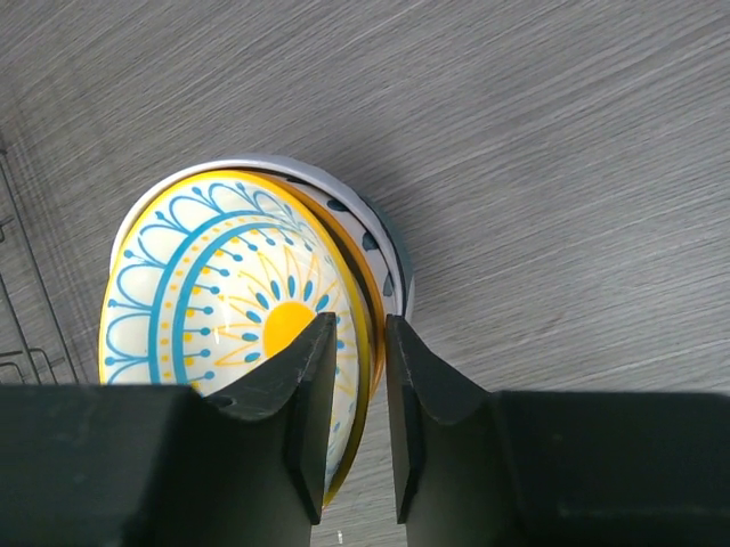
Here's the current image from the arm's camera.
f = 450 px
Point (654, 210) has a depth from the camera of 21.8 centimeters.
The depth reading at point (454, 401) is 7.8 centimeters.
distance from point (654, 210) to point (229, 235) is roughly 20.2 centimeters
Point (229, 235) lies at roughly 18.6 centimeters from the camera.
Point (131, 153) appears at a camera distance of 30.6 centimeters.
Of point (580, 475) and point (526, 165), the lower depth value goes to point (580, 475).
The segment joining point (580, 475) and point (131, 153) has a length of 34.1 centimeters.
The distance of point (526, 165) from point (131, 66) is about 26.6 centimeters.
